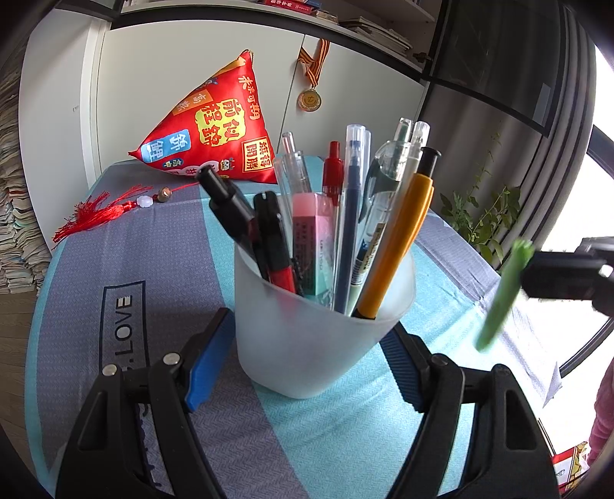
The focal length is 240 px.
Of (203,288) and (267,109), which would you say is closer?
(203,288)

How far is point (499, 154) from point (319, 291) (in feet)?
2.803

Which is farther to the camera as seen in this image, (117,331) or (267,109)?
(267,109)

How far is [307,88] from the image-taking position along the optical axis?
1.776 feet

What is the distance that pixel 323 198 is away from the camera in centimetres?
9.3

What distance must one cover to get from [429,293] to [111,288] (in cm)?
30.3

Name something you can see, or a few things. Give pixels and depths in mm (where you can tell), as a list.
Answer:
- striped tablecloth [153, 269]: 166 mm
- frosted cup [324, 330]: 70 mm
- green pen [502, 295]

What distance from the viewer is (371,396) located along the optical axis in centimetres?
13.1

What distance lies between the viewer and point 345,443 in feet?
0.337

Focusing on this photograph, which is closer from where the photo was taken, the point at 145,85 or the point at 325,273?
the point at 325,273

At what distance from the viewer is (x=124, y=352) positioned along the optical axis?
108 mm

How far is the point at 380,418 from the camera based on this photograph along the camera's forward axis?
11.8 cm

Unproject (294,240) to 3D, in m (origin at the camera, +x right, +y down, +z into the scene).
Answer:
(-0.005, -0.004, 0.089)

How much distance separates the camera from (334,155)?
0.104 metres

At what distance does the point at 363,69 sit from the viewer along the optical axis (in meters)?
0.552

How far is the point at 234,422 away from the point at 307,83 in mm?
704

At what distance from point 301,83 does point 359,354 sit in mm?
667

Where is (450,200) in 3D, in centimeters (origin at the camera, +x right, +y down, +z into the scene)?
(43.6, -15.4, 61.7)
